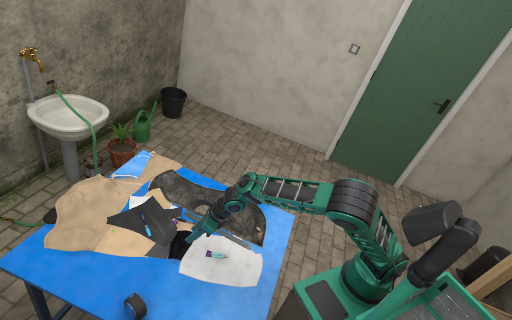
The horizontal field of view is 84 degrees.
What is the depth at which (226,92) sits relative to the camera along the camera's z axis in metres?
3.387

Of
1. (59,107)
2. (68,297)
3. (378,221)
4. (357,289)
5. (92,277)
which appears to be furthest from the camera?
(59,107)

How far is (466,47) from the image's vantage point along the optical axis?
7.825ft

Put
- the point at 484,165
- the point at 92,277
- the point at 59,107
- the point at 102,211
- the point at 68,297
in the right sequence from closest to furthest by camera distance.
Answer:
the point at 68,297
the point at 92,277
the point at 102,211
the point at 59,107
the point at 484,165

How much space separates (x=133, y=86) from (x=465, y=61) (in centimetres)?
299.8

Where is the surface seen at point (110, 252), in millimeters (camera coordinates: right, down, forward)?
(-518, 329, 1006)

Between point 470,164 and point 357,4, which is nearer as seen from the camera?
point 357,4

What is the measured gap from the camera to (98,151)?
2.419 metres

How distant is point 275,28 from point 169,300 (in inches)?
105.38

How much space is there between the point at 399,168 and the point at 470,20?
1479 mm

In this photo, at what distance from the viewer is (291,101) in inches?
125.98

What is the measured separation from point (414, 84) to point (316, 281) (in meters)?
2.323

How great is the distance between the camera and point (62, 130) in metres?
1.662

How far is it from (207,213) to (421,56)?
2496mm

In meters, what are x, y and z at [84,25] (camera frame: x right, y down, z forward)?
(-1.172, -0.919, 1.933)

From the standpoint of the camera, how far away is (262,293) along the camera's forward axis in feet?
3.404

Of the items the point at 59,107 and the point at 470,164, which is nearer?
the point at 59,107

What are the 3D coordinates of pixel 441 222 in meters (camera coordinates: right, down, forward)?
(0.322, 0.109, 0.491)

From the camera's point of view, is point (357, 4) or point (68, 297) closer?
point (68, 297)

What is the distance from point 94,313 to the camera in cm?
84.7

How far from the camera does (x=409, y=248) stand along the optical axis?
2.497 metres

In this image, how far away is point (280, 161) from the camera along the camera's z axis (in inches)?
119.25

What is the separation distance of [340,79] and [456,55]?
984mm
